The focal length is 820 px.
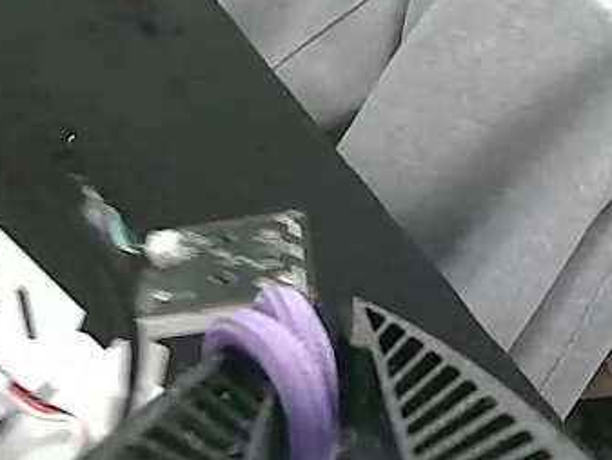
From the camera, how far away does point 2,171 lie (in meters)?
0.50

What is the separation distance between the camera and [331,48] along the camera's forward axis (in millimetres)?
864

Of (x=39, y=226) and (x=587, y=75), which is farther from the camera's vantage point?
(x=587, y=75)

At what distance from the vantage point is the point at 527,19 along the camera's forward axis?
27.78 inches

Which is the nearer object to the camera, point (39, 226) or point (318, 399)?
point (318, 399)

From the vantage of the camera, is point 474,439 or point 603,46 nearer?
point 474,439

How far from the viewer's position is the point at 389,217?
667mm

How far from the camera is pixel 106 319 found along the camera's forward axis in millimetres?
459

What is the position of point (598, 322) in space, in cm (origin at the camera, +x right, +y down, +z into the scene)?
(27.0, 8.7, 74.4)

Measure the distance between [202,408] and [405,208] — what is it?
2.348ft

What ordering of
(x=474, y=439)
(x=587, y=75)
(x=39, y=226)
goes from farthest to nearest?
1. (x=587, y=75)
2. (x=39, y=226)
3. (x=474, y=439)

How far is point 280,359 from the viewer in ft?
0.37

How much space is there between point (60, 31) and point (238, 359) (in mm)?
571

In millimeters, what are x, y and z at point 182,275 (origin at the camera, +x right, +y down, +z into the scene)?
(-30, 11, 209)

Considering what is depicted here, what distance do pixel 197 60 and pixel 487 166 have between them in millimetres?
278

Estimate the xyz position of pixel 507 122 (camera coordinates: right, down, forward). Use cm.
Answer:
(18.2, -9.6, 72.3)

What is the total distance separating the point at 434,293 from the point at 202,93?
244 mm

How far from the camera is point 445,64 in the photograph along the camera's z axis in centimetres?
76.2

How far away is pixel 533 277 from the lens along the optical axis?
2.376 feet

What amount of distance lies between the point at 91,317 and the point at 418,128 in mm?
423

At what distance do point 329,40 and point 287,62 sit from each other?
0.184ft

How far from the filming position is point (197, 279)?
20.7cm

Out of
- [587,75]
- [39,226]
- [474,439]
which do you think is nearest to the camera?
[474,439]
